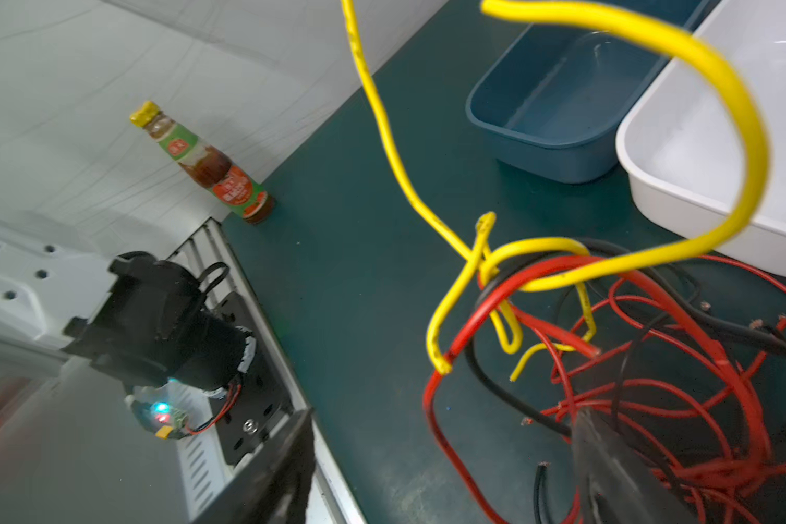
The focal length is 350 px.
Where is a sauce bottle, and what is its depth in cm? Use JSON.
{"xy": [202, 165], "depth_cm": 46.6}
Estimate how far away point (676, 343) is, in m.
0.233
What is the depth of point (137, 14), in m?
0.470
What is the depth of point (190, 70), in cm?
52.6
